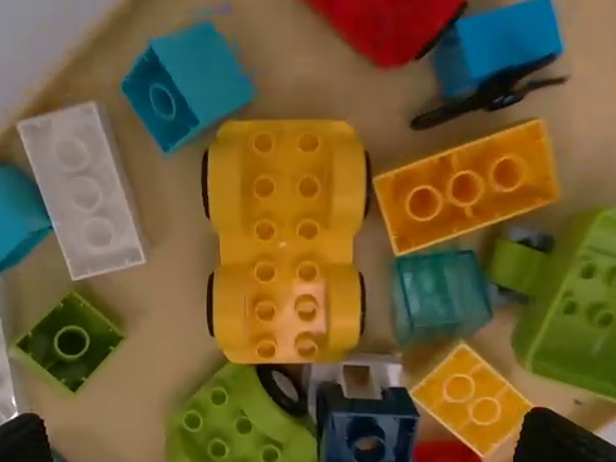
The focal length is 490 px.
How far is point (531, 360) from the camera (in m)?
0.188
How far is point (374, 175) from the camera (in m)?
0.202
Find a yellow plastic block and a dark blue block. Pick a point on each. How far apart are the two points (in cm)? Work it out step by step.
Yellow plastic block: at (491, 180), depth ≈ 18.5 cm
Dark blue block: at (365, 435), depth ≈ 17.7 cm
Gap across the image ≈ 10.6 cm
Depth gap = 18.5 - 17.7 = 0.8 cm
Straight-line distance = √(gap across the image² + depth gap²) = √(10.6² + 0.8²) = 10.6 cm
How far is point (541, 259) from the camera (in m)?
0.191
